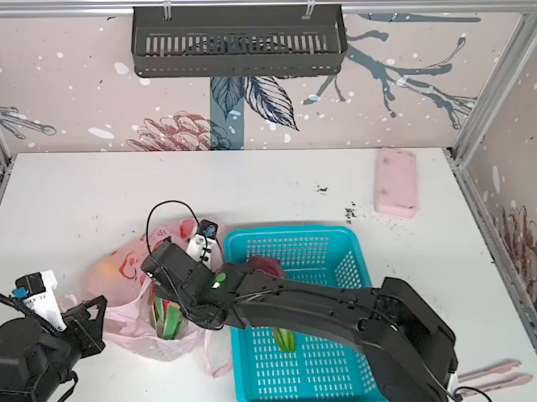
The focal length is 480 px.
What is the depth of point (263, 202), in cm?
115.3
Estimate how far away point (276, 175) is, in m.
1.21
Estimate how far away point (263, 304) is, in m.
0.60
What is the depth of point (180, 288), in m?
0.68
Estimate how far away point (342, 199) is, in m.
1.16
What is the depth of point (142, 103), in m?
1.15
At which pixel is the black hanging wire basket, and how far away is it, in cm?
(206, 40), 110.0 cm
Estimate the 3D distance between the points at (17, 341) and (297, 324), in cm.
33.7
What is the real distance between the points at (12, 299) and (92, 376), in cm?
29.6
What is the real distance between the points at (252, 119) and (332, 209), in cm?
30.6
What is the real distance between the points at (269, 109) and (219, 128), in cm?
13.7
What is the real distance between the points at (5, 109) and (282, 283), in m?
0.89
